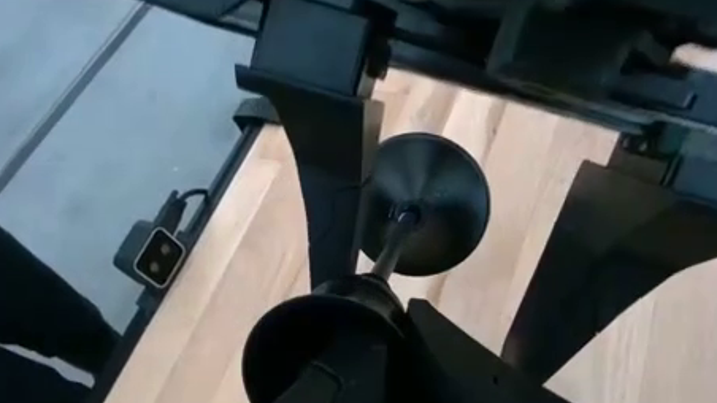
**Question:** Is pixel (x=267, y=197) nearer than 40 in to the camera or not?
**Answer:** Yep

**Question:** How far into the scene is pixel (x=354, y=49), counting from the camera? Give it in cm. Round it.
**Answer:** Around 11 cm.

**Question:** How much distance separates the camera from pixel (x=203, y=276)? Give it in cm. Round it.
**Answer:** Maybe 45 cm.

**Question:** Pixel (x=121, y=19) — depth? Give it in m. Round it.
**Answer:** Maybe 2.20 m.

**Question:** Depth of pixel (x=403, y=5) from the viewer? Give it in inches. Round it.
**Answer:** Pixel (x=403, y=5) sits about 4 in away.

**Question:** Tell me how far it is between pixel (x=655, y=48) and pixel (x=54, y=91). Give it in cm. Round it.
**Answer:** Looks like 231 cm.

